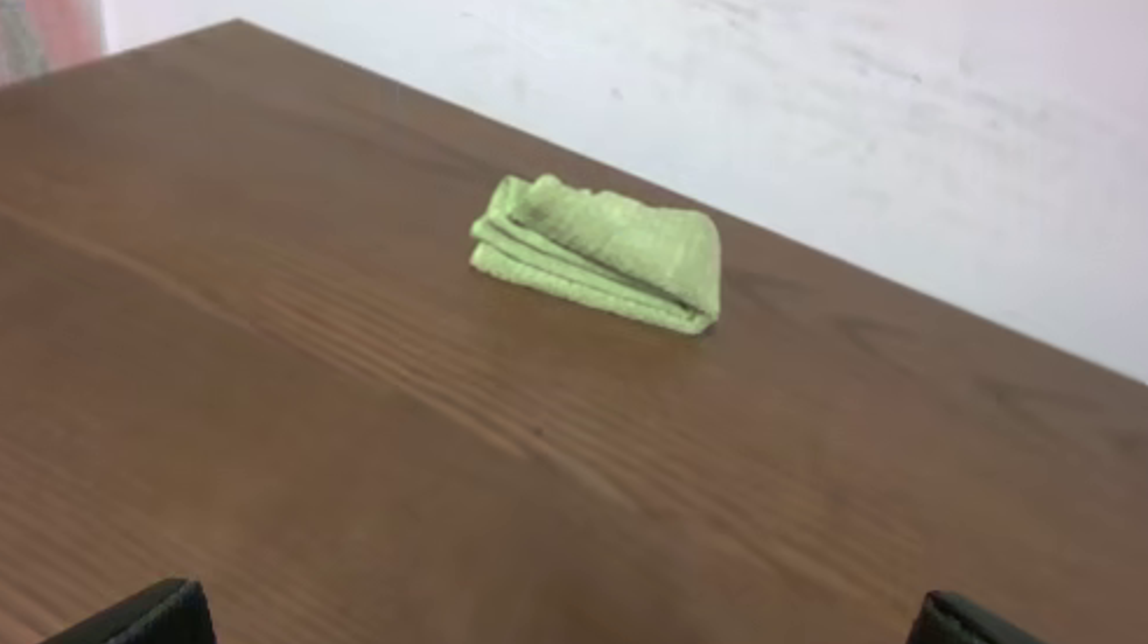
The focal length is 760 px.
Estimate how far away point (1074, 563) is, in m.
0.42
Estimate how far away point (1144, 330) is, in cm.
60.0
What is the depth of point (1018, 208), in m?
0.59
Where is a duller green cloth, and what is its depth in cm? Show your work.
Pixel: (612, 253)
Edge pixels: (485, 216), (717, 279)
Apparent span = sqrt((717 - 485)**2 + (279 - 216)**2) = 240 px
Real span ~ 15.7 cm
Depth = focal length * real span / apparent span = 760 * 15.7 / 240 = 49.7 cm
